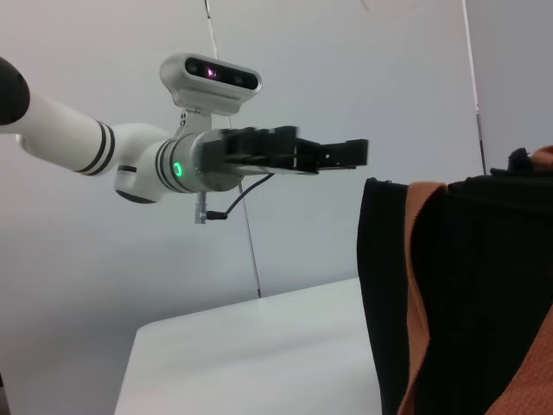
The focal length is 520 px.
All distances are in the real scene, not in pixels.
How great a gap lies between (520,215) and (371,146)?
61.3 centimetres

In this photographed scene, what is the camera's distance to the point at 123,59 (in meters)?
0.762

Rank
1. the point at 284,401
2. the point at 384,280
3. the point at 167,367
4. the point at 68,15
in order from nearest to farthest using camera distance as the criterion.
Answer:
the point at 384,280 → the point at 284,401 → the point at 167,367 → the point at 68,15

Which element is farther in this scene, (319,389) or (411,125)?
(411,125)

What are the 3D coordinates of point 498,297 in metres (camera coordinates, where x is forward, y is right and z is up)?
(0.238, 0.098, -0.040)

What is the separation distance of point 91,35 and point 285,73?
28.3cm

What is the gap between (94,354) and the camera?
83.5 centimetres

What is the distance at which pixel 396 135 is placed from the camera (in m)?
0.836

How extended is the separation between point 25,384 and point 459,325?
78.3 cm

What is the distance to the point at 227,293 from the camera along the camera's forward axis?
0.848 meters

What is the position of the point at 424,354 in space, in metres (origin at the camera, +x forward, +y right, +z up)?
(0.272, 0.073, -0.075)

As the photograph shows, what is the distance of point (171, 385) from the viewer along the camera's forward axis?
1.937 ft

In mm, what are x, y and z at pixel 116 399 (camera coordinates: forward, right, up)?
(849, -267, -306)

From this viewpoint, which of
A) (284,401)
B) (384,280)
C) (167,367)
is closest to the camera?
(384,280)

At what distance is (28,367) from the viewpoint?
82.6 cm

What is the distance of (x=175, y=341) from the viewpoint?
2.368 feet

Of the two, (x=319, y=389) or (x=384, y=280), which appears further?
(x=319, y=389)

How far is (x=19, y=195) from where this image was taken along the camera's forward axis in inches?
30.99

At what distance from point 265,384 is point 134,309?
0.354 metres

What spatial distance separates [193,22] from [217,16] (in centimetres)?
3.5

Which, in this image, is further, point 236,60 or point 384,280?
point 236,60

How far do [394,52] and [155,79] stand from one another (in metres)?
0.366

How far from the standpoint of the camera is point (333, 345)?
626 millimetres
